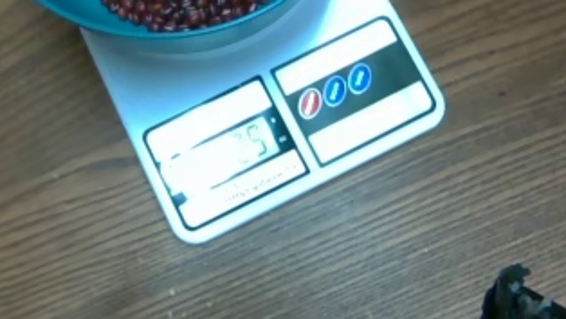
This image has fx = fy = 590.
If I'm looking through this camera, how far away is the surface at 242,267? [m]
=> ~0.302 metres.
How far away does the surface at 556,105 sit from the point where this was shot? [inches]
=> ~12.8 inches.
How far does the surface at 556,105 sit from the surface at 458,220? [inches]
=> ~3.2 inches.
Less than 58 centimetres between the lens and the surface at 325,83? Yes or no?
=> Yes.
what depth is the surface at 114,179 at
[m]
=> ~0.306 metres.
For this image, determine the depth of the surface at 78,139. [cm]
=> ~30.9 centimetres.
